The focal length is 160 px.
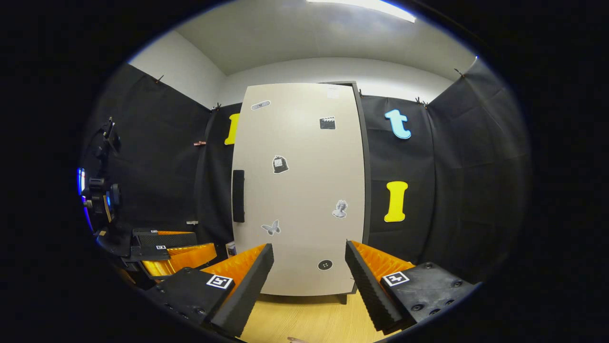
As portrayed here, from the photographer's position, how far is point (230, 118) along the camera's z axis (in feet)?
3.320

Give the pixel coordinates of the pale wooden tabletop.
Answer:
(304, 318)

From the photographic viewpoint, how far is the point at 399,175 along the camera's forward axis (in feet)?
2.824

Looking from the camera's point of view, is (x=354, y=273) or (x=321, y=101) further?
(x=321, y=101)

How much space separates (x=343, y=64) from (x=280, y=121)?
1.526 meters

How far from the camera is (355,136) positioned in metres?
0.368

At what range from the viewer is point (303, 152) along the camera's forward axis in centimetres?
39.0

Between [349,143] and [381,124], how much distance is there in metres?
0.752

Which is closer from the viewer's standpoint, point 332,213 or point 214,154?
point 332,213

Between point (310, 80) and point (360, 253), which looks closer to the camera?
point (360, 253)

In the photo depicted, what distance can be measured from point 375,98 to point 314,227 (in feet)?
3.732

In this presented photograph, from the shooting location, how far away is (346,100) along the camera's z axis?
15.23 inches

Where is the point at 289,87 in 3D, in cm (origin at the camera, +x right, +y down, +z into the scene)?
(-5.4, -32.9, 42.5)

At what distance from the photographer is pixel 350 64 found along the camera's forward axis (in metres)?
1.198

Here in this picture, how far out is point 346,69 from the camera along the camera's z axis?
1.170 meters

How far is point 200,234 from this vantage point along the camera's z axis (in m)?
0.792

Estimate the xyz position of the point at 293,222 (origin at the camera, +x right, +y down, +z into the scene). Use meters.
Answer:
(-0.032, 0.139, 0.373)

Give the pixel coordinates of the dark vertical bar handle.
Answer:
(238, 196)

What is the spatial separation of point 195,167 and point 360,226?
1.089 metres
